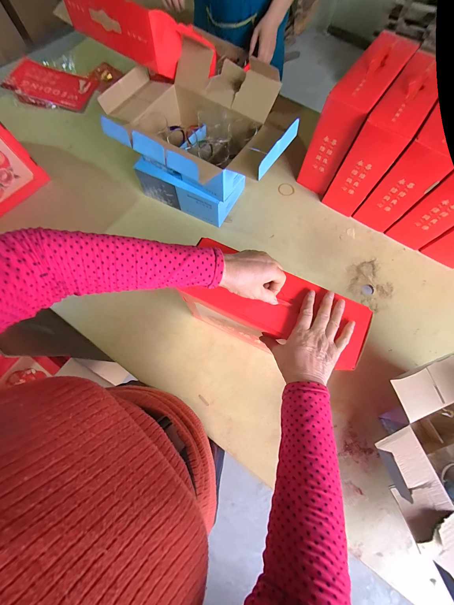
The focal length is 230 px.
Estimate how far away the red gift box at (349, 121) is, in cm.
71.7
